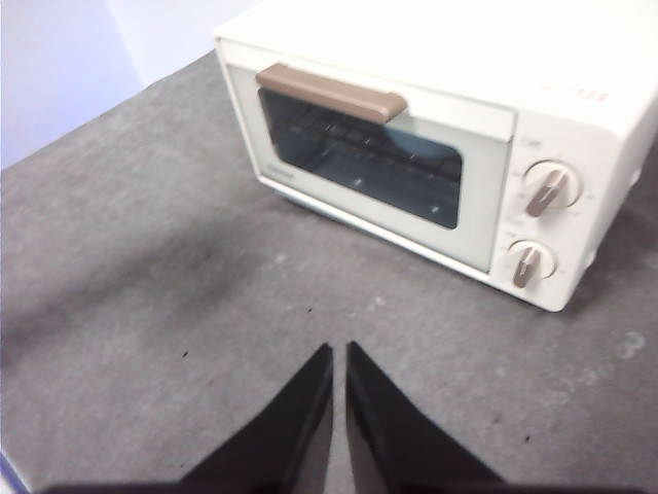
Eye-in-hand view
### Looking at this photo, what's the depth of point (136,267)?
approx. 52.1 cm

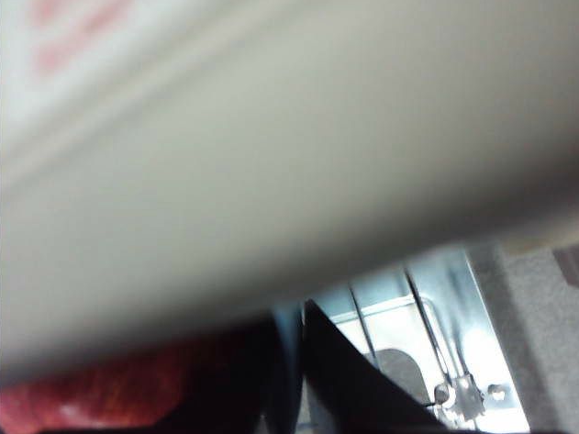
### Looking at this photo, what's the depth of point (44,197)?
approx. 5.7 cm

